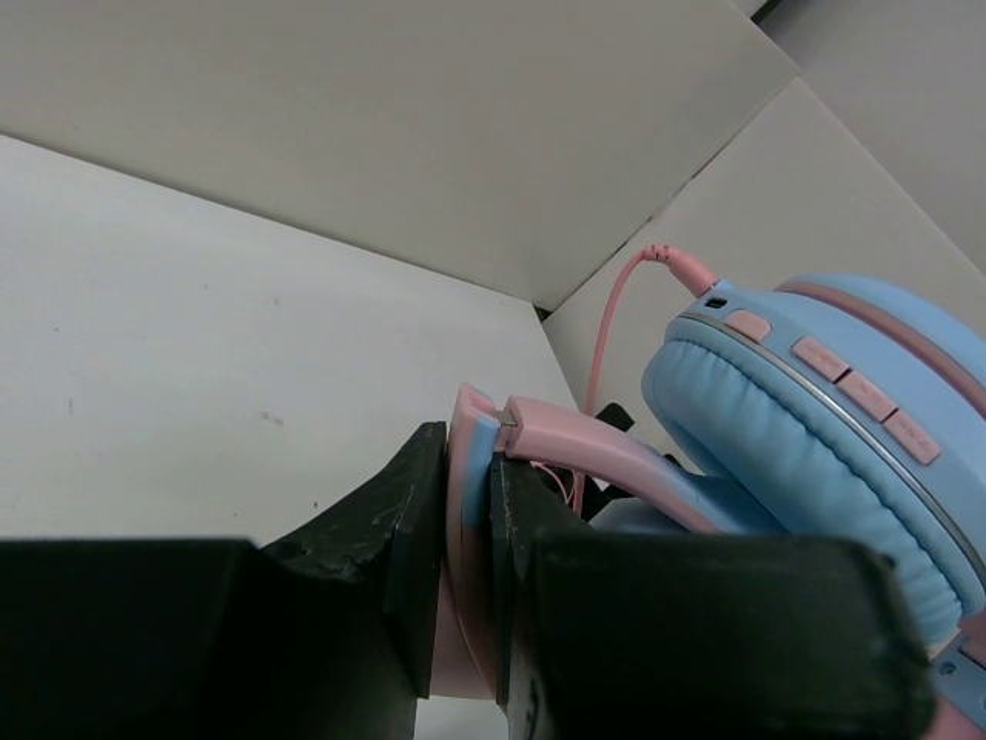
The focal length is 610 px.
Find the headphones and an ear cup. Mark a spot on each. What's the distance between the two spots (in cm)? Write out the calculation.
Headphones: pixel (823, 396), depth ~ 10.6 cm
Ear cup: pixel (737, 415), depth ~ 11.3 cm
Gap in the image plane ~ 1.3 cm
Depth gap = 11.3 - 10.6 = 0.7 cm
Total distance = sqrt(gap in the image plane**2 + depth gap**2) = sqrt(1.3**2 + 0.7**2) = 1.5 cm
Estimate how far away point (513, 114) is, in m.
0.77
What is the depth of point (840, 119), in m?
0.80
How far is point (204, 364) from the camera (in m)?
0.60
